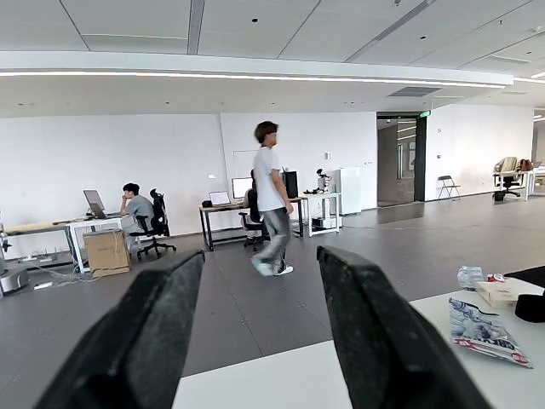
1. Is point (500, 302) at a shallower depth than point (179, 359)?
No.
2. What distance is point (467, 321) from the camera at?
45.9 cm.
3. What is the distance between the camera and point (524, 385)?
33.0 cm.
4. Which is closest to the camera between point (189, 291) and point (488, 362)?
Point (189, 291).
